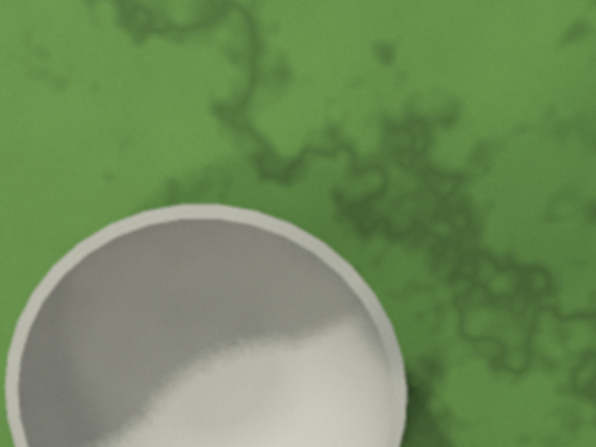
Range to the bowl @ column 204, row 385 (centimeters)? -> 17.6
Give the depth of the spot at pixel column 346, row 400 relative to the camera. In centimeters, please. -> 17.1
The spot at pixel column 225, row 95 is how far from the camera (centimeters)? -> 17.1
